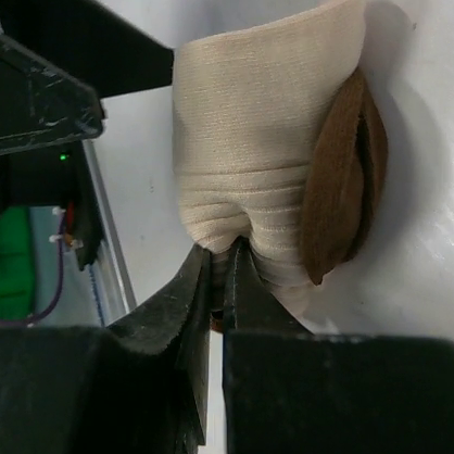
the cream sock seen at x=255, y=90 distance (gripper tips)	5.9 centimetres.
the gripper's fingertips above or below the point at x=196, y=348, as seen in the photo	Above.
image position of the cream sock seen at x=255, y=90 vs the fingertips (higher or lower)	Higher.
